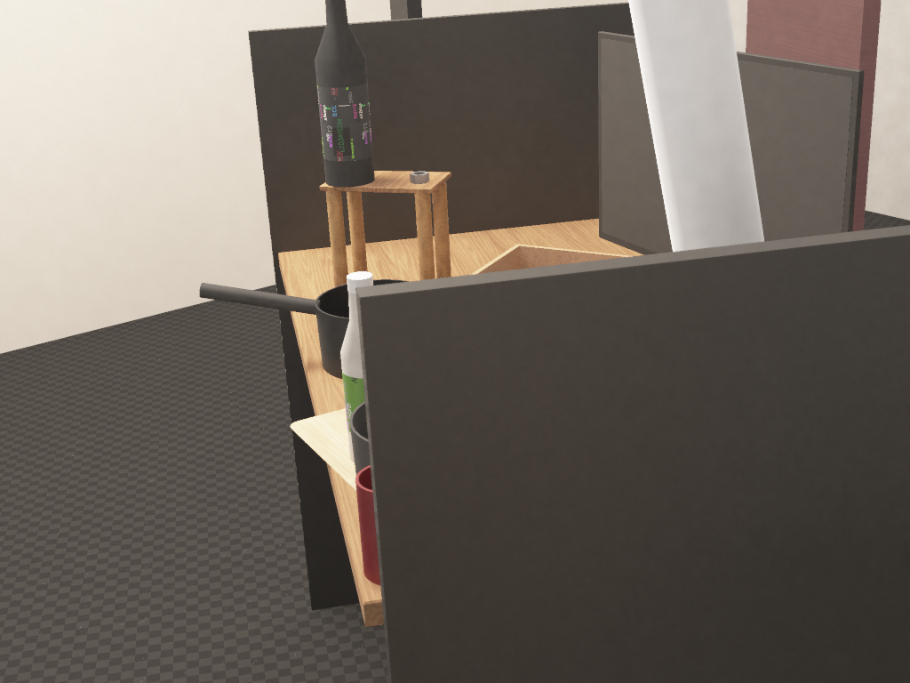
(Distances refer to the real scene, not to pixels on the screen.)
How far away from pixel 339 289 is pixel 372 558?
0.664 metres

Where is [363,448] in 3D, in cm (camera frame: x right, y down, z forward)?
(-9.9, 11.6, 130.7)

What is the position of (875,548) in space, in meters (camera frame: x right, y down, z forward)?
(0.315, 0.155, 0.903)

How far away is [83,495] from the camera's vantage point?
122.86 inches

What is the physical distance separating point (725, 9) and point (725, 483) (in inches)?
16.43

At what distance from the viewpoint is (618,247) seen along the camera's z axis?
221.4 centimetres

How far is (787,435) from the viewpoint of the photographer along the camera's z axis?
0.852 meters

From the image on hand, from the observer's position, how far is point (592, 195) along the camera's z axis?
238.0 centimetres

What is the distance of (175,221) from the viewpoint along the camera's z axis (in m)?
4.349

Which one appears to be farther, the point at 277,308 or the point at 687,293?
the point at 277,308

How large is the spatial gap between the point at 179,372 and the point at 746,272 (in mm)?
3263

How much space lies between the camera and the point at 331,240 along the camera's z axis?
6.147 feet

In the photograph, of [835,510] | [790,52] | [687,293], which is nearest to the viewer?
[687,293]

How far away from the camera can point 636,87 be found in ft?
5.956

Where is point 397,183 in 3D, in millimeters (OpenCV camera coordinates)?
(-87, -240, 1834)

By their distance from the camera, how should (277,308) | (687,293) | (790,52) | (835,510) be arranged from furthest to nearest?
(790,52)
(277,308)
(835,510)
(687,293)

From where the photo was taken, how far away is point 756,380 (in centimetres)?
83.1

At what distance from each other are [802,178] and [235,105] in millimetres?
3138

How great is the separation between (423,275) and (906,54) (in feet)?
12.106

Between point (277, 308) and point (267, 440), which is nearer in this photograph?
point (277, 308)

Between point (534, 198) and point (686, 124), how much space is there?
132.3 centimetres

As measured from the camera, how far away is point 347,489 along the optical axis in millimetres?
1398
